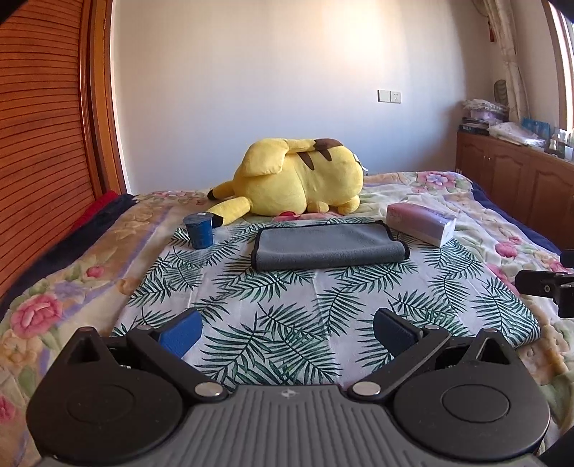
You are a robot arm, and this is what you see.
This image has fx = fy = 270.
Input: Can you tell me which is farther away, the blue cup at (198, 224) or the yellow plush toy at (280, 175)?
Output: yellow plush toy
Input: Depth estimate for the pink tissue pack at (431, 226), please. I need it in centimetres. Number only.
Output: 51.2
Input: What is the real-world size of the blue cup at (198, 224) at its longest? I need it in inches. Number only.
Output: 3.1
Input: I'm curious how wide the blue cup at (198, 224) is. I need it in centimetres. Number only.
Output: 5.3
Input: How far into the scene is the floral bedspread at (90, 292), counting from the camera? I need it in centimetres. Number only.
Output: 41.1
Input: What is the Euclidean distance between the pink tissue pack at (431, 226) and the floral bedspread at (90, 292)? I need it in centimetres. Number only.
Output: 71.1
